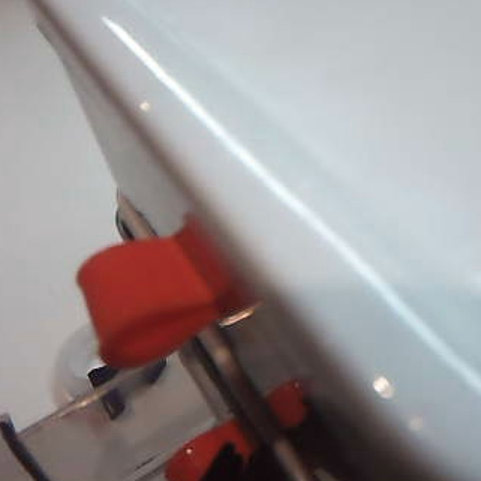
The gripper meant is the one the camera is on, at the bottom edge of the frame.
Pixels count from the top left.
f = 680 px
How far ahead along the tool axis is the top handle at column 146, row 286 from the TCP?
0.007 metres
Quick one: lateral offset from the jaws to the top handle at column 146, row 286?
Left by 0.013 metres
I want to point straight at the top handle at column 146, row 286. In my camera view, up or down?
Up
